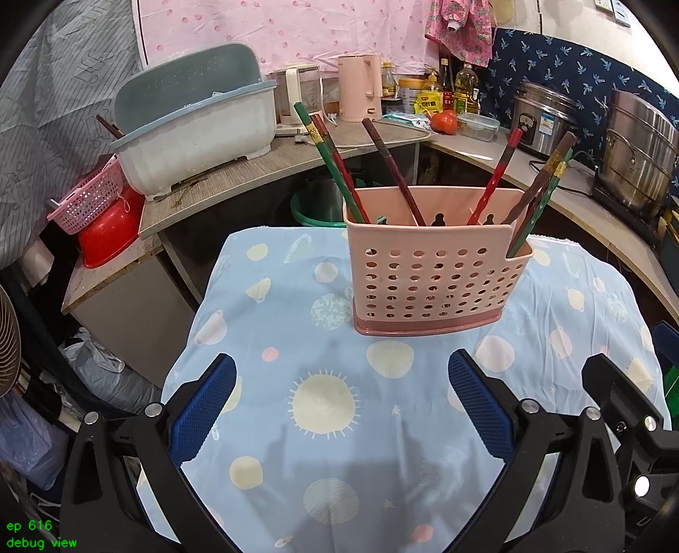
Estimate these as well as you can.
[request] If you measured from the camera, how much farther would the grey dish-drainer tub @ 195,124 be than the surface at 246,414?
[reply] 0.191 m
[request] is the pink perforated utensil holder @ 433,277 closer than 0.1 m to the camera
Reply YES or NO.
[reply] NO
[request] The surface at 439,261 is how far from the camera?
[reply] 0.204 m
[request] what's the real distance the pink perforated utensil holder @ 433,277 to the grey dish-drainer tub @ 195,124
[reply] 0.532 m
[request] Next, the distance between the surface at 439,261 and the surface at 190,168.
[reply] 0.552 m
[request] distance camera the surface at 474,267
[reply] 0.208 m
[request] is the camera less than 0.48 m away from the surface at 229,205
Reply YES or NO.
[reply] NO
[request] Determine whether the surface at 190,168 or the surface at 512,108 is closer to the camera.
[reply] the surface at 190,168
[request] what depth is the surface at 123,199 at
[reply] 0.482 m
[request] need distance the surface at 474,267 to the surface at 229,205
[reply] 0.820 m
